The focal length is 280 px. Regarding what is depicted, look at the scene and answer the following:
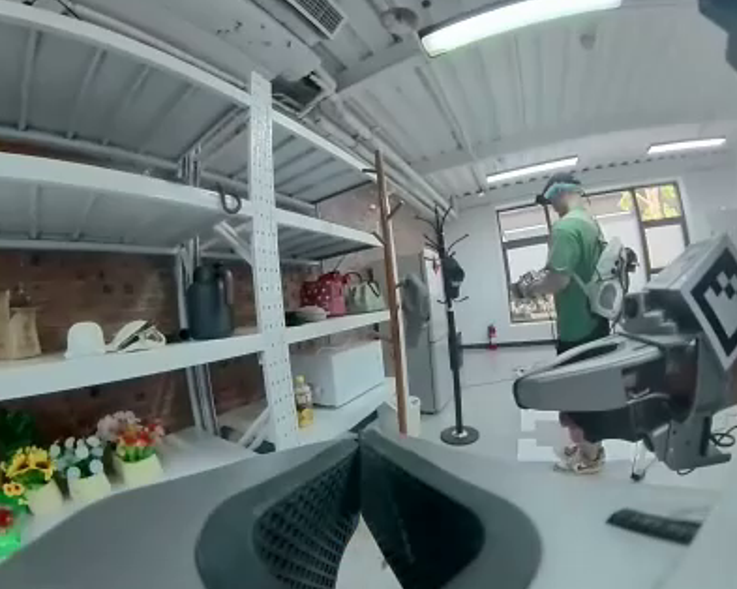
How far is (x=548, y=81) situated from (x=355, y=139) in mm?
1902

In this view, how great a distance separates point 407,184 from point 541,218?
3057 mm

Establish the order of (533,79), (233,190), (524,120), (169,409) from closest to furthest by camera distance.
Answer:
(169,409) < (233,190) < (533,79) < (524,120)

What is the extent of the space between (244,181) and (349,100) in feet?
4.66

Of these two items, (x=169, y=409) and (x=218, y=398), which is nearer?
(x=169, y=409)

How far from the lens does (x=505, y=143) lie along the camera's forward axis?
309.1 centimetres

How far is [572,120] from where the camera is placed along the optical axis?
2649 millimetres

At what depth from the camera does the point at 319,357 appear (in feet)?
4.18

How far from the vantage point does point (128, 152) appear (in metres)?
0.93

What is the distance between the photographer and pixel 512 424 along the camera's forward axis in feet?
6.69

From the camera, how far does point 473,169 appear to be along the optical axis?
3998 millimetres

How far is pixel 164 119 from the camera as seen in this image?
2.721 feet

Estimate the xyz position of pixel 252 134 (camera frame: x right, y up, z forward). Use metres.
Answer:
(-0.394, 0.554, 0.855)

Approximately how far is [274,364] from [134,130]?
3.543ft

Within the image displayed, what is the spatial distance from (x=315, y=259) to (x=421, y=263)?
3.170 feet

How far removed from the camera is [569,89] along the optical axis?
2.09 metres

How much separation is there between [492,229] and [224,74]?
4.96 metres

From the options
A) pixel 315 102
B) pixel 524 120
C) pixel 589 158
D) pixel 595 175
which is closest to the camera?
pixel 315 102

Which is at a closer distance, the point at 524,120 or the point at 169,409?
the point at 169,409

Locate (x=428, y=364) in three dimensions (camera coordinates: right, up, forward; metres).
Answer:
(0.540, -0.629, 2.467)

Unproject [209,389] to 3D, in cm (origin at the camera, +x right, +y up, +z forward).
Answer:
(-74.4, -44.3, 117.4)

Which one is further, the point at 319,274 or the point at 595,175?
the point at 595,175

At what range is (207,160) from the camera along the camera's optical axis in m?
1.21
